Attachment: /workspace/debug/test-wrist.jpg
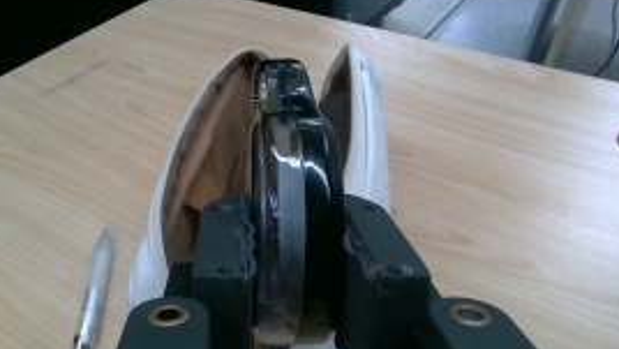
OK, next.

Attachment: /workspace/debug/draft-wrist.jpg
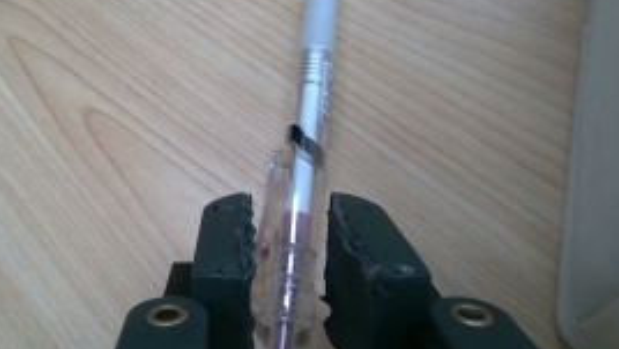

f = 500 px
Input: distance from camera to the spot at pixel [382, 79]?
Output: 16.4 centimetres
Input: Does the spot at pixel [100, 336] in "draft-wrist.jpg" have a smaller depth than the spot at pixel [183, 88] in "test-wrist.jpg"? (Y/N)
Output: Y
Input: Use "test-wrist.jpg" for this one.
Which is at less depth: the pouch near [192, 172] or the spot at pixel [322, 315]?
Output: the spot at pixel [322, 315]
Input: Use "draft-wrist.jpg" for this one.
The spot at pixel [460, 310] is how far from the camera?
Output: 7.3 centimetres
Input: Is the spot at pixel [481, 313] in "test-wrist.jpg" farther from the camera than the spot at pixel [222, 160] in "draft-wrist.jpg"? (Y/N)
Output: N
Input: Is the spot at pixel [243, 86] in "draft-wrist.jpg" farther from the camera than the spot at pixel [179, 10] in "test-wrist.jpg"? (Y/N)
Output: N
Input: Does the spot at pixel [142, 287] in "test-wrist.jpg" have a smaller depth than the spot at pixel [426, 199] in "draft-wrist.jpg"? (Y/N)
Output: N
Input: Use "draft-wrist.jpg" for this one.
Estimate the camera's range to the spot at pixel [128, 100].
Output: 15.5 centimetres
